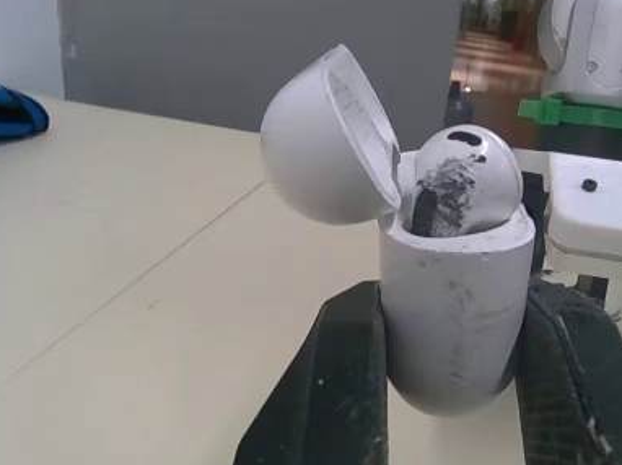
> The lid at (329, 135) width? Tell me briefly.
About 1.7 cm, judging by the image.
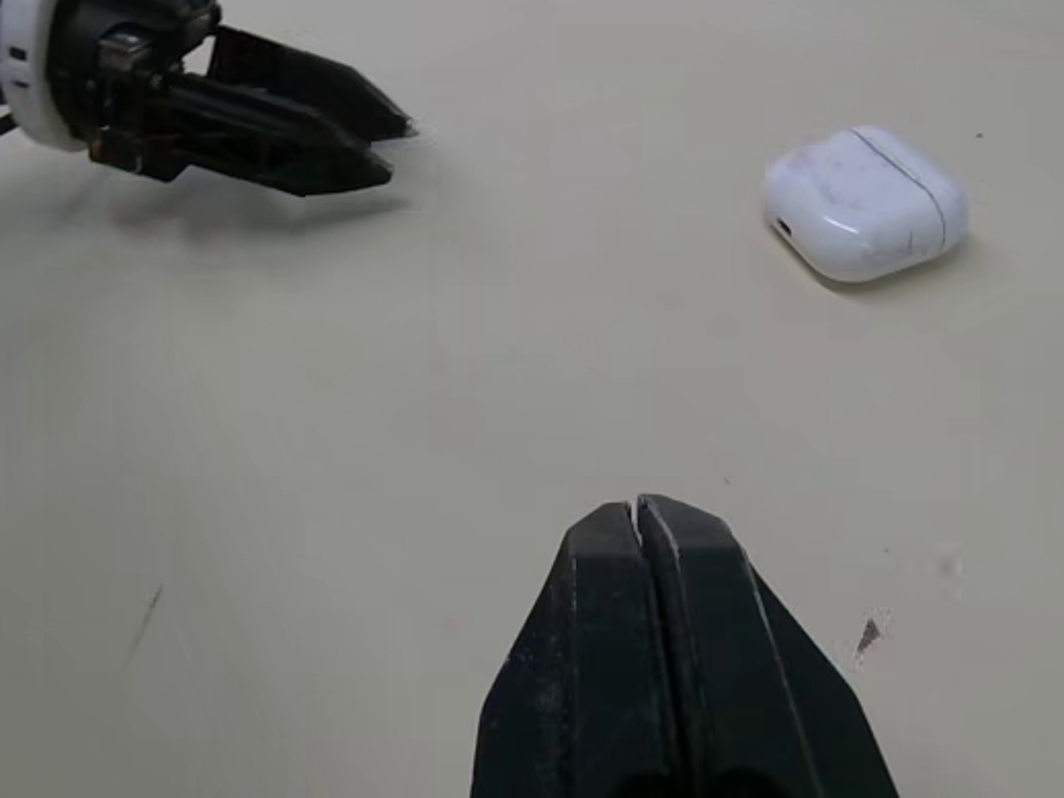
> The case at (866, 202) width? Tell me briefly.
About 4.9 cm, judging by the image.
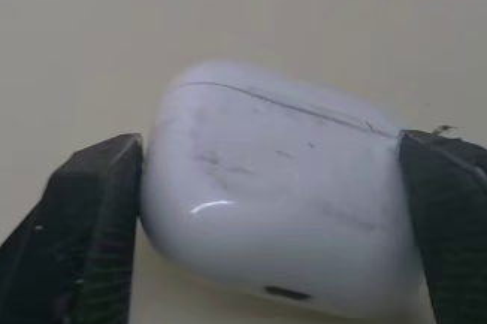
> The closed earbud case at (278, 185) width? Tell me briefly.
About 4.3 cm, judging by the image.
